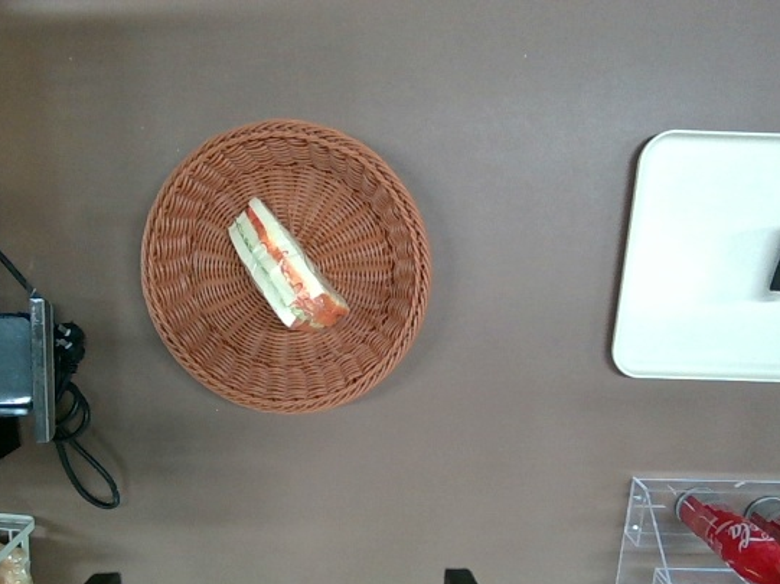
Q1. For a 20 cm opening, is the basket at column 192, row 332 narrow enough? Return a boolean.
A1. false

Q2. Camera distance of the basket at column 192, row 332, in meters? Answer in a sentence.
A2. The range from the camera to the basket at column 192, row 332 is 0.602 m.

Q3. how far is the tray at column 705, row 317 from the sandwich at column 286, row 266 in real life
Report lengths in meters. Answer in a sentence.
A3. The distance from the sandwich at column 286, row 266 to the tray at column 705, row 317 is 0.471 m.

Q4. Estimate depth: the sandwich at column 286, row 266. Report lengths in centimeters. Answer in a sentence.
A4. In camera coordinates, the sandwich at column 286, row 266 has a depth of 51.4 cm.

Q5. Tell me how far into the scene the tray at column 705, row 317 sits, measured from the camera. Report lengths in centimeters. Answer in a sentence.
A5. Seen from the camera, the tray at column 705, row 317 lies at a depth of 62.5 cm.

